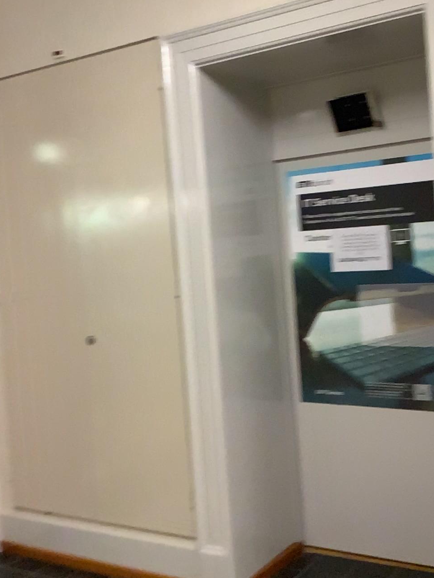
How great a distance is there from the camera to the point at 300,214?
11.7ft

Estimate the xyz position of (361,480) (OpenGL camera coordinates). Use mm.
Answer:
(708, -938, -3561)

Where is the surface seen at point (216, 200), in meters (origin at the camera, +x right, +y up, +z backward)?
(0.00, 0.39, -3.16)

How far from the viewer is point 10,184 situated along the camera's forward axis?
3.86 meters

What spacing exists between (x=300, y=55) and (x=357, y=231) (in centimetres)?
88

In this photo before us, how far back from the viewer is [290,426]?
3.56 meters

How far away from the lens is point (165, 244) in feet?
10.9

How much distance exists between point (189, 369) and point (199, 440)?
0.32 meters

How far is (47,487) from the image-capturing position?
3.90m

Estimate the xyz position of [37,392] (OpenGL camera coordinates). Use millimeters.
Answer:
(-951, -549, -3899)

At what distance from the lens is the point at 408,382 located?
337 cm

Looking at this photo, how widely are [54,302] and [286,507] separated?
156 centimetres

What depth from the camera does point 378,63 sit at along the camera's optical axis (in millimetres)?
3191

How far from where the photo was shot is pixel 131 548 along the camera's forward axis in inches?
139

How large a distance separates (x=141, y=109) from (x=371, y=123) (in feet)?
3.56

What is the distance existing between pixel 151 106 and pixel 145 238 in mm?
613

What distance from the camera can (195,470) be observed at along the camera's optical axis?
3.31 metres
